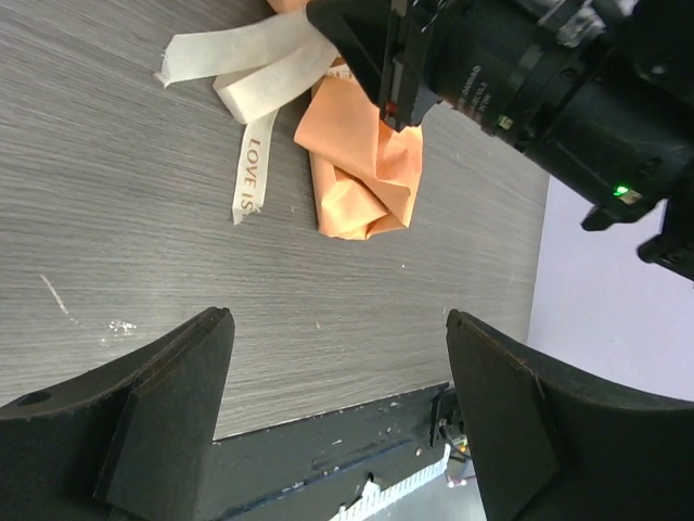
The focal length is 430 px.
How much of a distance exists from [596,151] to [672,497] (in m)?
0.14

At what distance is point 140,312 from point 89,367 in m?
0.04

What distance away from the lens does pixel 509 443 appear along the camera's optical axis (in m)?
0.09

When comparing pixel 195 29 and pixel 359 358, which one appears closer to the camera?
pixel 195 29

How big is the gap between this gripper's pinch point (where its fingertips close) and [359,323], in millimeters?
266

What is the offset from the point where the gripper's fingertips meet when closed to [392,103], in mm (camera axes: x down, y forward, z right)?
(-100, 68, 26)

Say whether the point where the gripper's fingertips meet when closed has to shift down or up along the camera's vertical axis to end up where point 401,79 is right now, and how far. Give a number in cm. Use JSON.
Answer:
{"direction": "up", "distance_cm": 10.2}

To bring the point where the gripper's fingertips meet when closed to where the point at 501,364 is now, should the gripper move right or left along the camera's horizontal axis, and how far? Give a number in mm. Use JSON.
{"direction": "right", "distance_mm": 38}

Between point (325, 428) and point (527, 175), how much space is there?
54.4cm

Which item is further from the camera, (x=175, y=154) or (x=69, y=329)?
(x=175, y=154)

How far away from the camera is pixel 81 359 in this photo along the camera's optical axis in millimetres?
230

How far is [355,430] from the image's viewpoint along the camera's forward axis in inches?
16.69

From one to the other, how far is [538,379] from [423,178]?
40.7 centimetres

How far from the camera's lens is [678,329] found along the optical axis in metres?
0.70

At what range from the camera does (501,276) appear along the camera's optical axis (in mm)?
673

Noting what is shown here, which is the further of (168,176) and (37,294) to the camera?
(168,176)

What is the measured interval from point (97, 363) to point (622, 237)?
2.721ft

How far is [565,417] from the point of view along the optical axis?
0.228 ft

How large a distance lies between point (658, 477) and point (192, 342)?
3.79 inches

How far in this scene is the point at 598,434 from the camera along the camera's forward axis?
0.06m

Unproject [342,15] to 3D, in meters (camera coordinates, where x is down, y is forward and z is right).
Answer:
(-0.134, 0.229, -0.003)

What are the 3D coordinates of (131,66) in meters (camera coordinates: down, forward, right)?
(-0.108, 0.233, -0.120)

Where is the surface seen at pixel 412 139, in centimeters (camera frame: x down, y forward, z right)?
(-9.6, 33.3, 5.1)

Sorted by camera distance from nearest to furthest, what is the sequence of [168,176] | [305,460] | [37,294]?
[37,294] < [168,176] < [305,460]

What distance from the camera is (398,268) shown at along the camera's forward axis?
452 mm

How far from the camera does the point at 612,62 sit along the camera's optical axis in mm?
155

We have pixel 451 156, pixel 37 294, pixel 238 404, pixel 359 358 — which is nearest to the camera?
pixel 37 294
